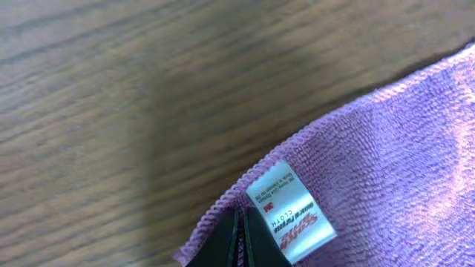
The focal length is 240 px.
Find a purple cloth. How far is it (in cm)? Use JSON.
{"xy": [380, 158], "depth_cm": 9.5}
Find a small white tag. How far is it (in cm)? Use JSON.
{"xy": [299, 225], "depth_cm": 9.0}
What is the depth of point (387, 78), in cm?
9.8
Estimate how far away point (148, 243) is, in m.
0.101
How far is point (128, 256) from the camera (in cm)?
10.2
